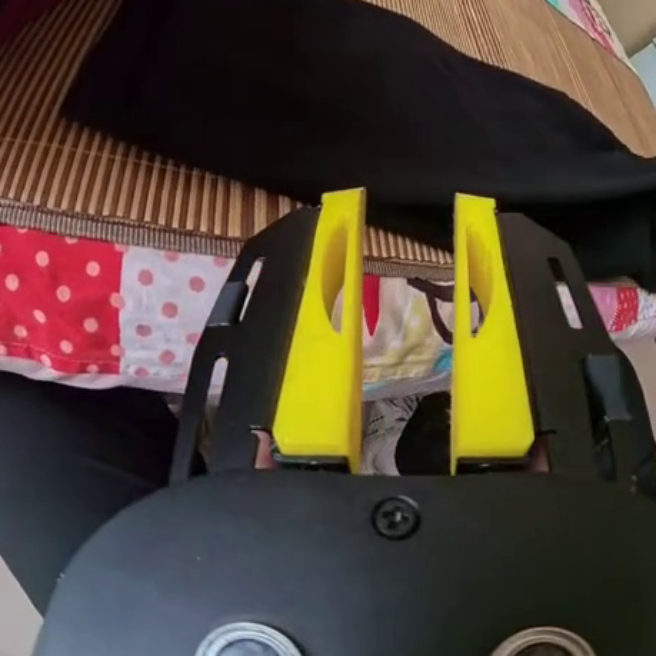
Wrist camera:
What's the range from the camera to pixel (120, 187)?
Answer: 25.4 cm.
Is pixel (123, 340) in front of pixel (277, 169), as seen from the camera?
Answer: Yes.
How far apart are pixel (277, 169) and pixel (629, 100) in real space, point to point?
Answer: 134.2 cm.
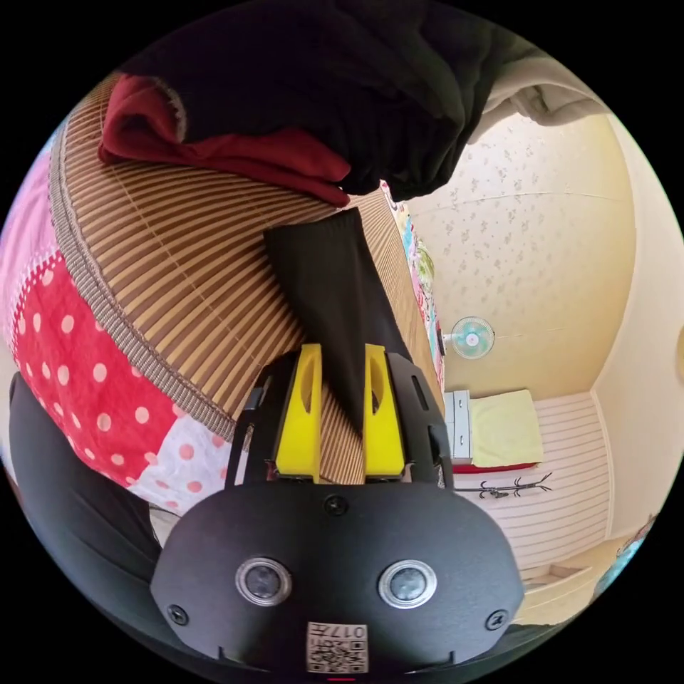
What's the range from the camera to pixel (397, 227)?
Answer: 83.9 cm.
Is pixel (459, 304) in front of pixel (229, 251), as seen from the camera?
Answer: No.
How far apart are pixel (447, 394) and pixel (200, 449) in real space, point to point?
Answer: 317.7 cm.
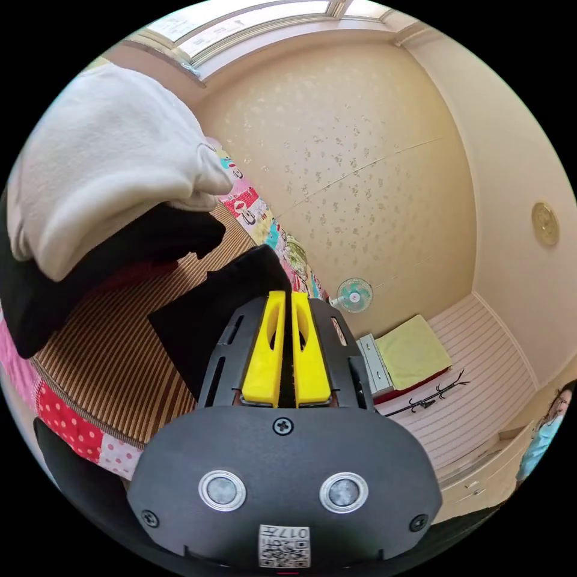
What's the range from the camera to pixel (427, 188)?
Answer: 145.6 cm.
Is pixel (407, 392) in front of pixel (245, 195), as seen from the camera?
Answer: No.
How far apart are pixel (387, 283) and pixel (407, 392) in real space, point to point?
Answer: 188.7 cm.
